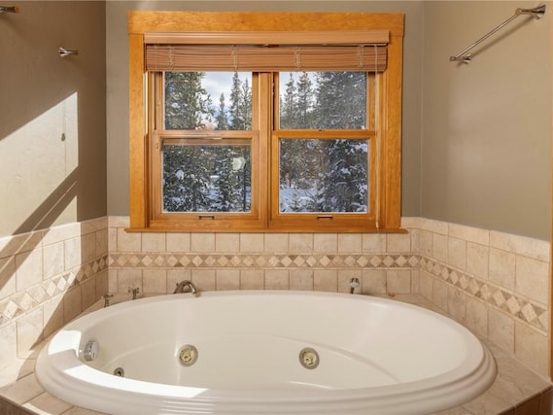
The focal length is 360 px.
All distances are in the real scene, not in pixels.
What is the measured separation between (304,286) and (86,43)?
72.0 inches

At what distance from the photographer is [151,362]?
5.96 feet

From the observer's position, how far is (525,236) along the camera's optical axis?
1425 mm

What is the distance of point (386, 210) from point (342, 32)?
108 centimetres

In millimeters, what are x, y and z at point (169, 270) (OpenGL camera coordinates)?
(-643, -380, -2174)

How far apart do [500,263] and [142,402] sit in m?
1.46

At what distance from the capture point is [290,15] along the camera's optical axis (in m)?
2.15

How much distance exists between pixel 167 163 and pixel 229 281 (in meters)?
0.82

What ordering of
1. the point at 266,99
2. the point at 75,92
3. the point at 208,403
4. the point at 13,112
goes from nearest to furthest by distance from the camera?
1. the point at 208,403
2. the point at 13,112
3. the point at 75,92
4. the point at 266,99

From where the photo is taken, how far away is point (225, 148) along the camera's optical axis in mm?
2244

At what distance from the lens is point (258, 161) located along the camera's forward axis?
2244 mm

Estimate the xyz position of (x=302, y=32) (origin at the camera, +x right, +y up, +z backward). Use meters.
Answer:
(0.15, 1.02, -2.14)

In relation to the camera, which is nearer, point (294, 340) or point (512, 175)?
point (512, 175)

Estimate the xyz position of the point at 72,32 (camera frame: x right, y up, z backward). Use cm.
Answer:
(-103, 88, -181)

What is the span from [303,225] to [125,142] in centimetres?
119

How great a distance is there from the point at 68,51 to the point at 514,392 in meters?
2.27

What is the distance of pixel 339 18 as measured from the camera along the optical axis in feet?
7.10

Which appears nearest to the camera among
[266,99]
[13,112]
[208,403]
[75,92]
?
[208,403]

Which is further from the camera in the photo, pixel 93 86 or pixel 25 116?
pixel 93 86

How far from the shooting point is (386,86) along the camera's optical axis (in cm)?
220

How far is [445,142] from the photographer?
1983 mm

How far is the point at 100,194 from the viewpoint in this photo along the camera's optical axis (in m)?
2.10

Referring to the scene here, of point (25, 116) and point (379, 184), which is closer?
point (25, 116)
